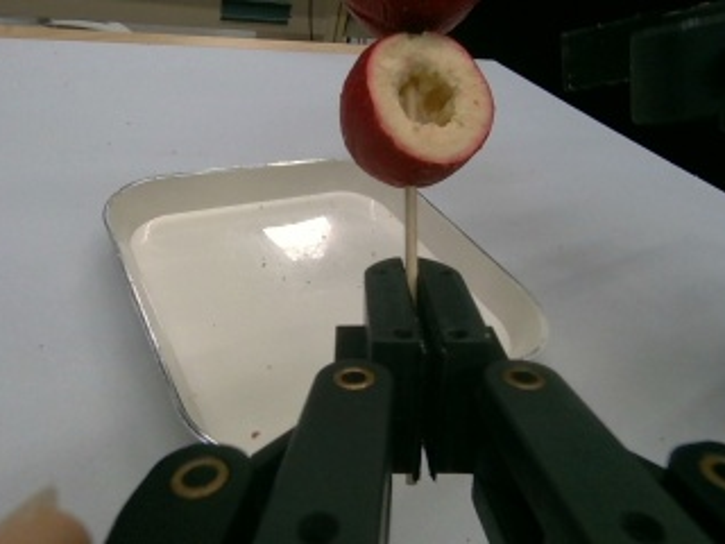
- When you look at this photo, can you tell me which of the two, the spot at [689, 257] or the spot at [30, 130], is positioned farther away from the camera that took it?
- The spot at [689, 257].
- Which is the more distant of the spot at [275, 338] and the spot at [662, 293]?
- The spot at [662, 293].
- How far off is the spot at [463, 402] from whoever took this picture (cm)?
- Approx. 7.6 centimeters.
- Find the depth of the spot at [519, 418]. (in cm)
- Approx. 6.2 centimeters.
- need distance the spot at [427, 422] to the spot at [519, 418]
(in cm)
- Approx. 2.2 centimeters.
